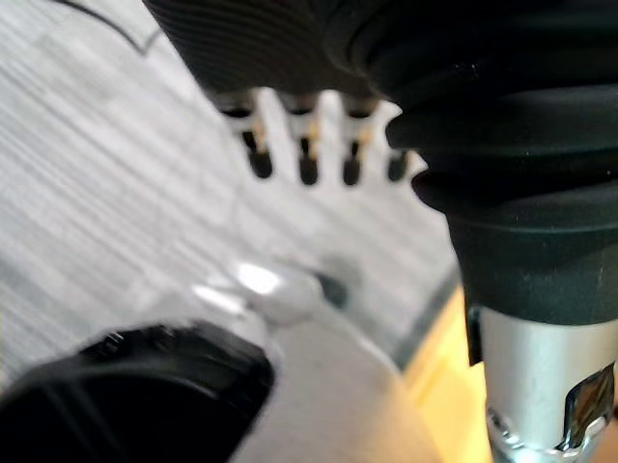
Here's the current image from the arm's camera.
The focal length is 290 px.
camera range to point <34, 296> (inches) = 19
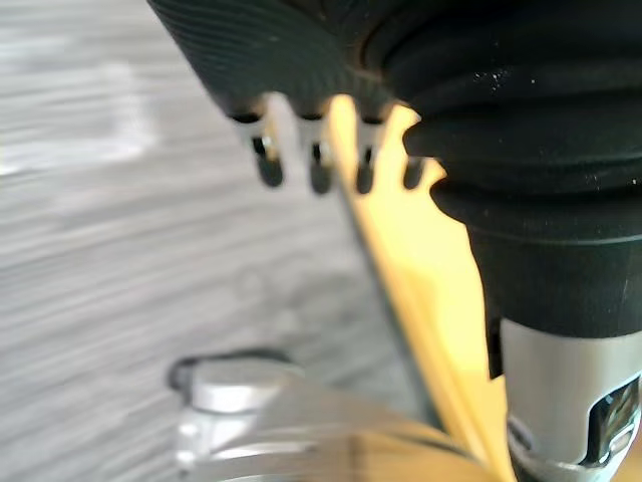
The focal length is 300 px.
camera range to point <321, 315> (inches) = 23
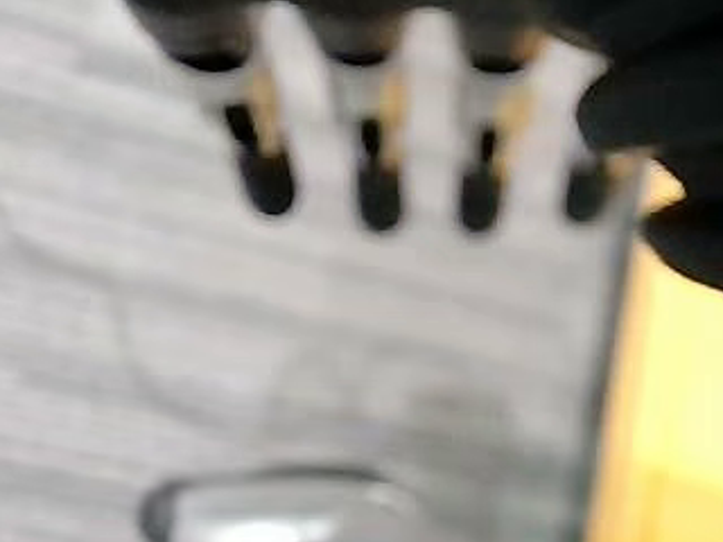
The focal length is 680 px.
camera range to point <489, 39> (inches) = 5
